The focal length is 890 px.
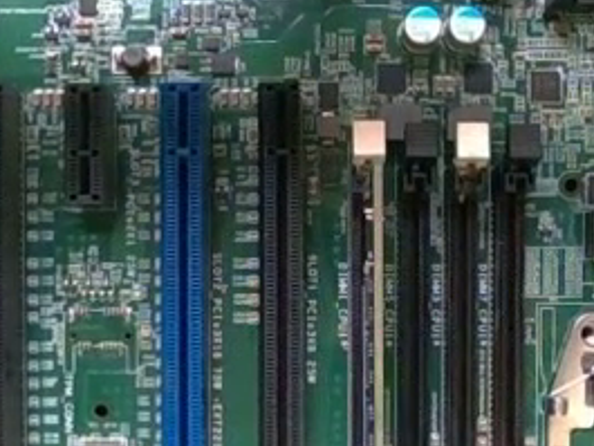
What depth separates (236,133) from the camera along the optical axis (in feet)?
0.641

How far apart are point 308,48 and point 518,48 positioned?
0.046 metres

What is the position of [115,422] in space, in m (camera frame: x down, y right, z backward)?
(0.044, -0.040, -0.191)

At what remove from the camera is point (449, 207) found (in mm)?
190

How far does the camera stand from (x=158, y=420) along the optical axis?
0.191m

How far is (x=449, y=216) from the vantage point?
190mm

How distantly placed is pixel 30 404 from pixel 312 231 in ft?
0.239

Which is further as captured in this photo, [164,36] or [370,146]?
[164,36]

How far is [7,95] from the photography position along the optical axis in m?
0.188

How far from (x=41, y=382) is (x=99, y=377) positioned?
0.043 ft

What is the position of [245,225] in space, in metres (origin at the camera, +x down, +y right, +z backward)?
(0.001, -0.011, -0.194)

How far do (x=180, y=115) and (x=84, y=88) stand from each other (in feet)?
0.068

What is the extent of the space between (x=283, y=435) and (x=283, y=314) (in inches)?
1.03

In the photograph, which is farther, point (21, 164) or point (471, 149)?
point (21, 164)

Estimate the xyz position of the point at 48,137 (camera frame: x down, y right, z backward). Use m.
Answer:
(-0.018, -0.055, -0.196)

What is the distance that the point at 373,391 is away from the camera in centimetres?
18.7

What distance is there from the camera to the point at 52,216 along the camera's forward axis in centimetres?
19.5

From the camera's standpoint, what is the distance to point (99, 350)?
19.2cm

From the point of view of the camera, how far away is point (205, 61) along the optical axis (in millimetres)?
197

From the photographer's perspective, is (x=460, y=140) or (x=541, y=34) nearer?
(x=460, y=140)
